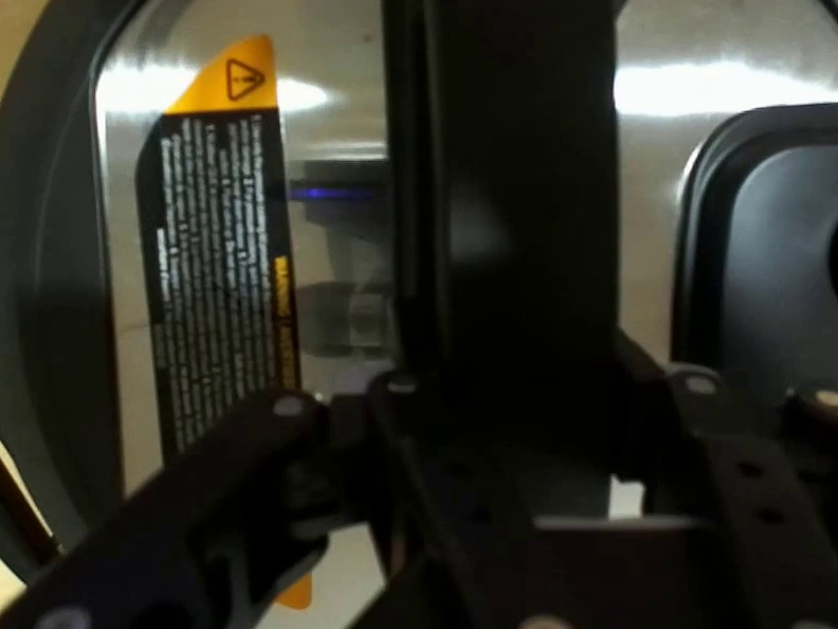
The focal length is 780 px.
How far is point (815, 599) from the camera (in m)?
0.078
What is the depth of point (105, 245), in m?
0.179
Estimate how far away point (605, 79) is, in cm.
13.2
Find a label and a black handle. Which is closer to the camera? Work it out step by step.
Label: pixel (213, 160), depth ~ 17.3 cm
Black handle: pixel (5, 520), depth ~ 27.3 cm
Depths: 17.3 < 27.3
Closer to the camera: label
